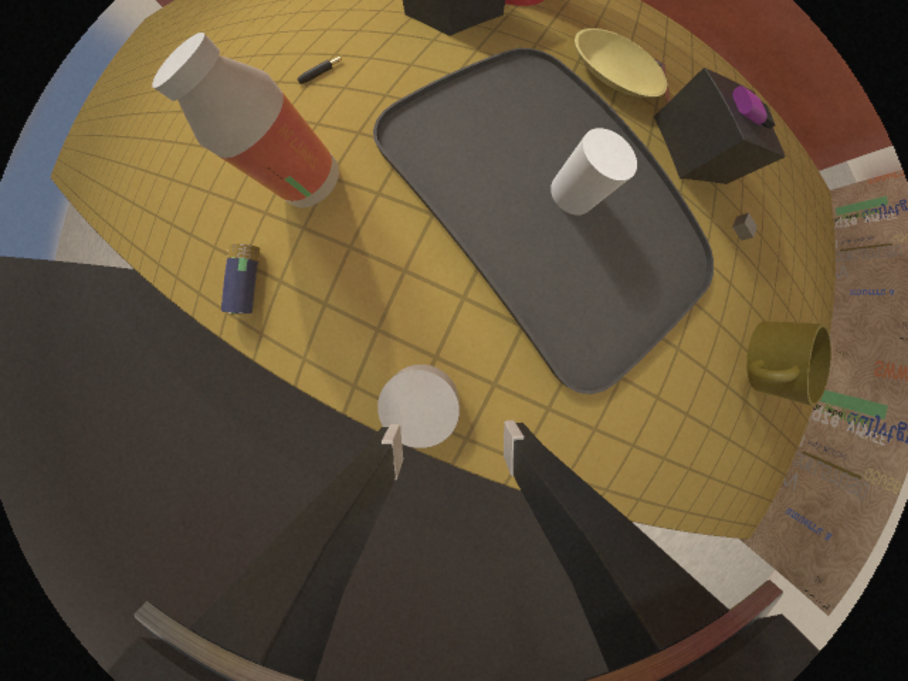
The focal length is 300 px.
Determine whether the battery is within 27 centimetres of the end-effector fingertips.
Yes.
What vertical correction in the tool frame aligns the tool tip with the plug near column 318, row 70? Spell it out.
Up: twenty-nine centimetres.
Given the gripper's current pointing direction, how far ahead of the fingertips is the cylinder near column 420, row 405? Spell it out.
Three centimetres.
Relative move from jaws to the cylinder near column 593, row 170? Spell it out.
Right: seven centimetres; up: fourteen centimetres; back: one centimetre.
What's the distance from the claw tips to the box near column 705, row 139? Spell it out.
Twenty-eight centimetres.
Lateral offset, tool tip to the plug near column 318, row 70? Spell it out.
Left: twelve centimetres.
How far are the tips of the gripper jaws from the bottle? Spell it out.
Nineteen centimetres.
